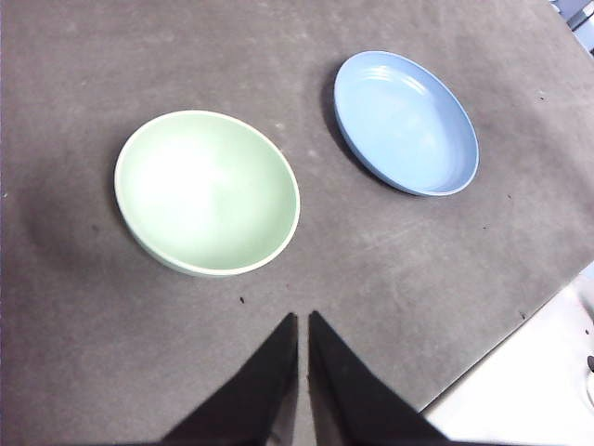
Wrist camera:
The real-world distance between the spot at (339, 370) and the spot at (301, 193) is approximately 33.6cm.
From the viewpoint of this photo, the spot at (301, 193) is 41.7cm away.
By my estimate, the spot at (277, 301) is 35.8cm from the camera.
The distance between the lens and the spot at (95, 304) is 29.8cm.
